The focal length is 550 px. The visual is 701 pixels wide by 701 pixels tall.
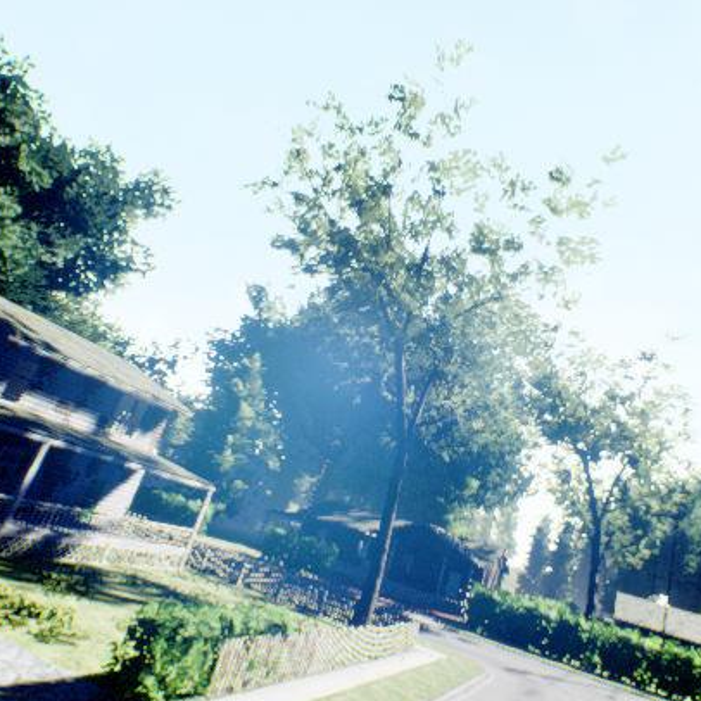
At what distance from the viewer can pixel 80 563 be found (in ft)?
80.2

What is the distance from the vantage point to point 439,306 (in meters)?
23.9

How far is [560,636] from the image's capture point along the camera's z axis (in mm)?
35859

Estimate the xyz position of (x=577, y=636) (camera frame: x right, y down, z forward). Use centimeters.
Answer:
(1553, 1947, 3539)

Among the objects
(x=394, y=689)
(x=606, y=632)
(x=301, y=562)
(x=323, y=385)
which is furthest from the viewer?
(x=323, y=385)

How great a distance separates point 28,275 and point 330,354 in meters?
36.7

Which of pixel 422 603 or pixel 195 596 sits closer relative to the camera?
pixel 195 596

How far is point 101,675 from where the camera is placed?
1278cm

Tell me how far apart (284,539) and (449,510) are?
31509 millimetres

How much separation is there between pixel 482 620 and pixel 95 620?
29.5 meters

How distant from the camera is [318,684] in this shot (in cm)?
1577

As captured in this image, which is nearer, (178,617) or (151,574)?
(178,617)

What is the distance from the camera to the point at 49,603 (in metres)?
17.5

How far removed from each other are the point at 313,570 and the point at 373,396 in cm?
3388

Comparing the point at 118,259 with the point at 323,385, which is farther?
the point at 323,385

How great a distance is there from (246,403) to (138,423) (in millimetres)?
25926

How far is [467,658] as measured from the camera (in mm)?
26088

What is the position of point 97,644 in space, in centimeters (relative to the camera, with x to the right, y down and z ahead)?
(-615, 739, 1482)

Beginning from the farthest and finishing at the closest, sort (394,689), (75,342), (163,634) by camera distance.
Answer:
1. (75,342)
2. (394,689)
3. (163,634)

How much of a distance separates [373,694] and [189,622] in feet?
24.0

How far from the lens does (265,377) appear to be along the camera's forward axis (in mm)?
80312

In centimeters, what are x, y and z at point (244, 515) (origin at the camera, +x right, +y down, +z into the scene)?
(-1424, 2346, 8085)

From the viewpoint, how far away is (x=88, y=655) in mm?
13909
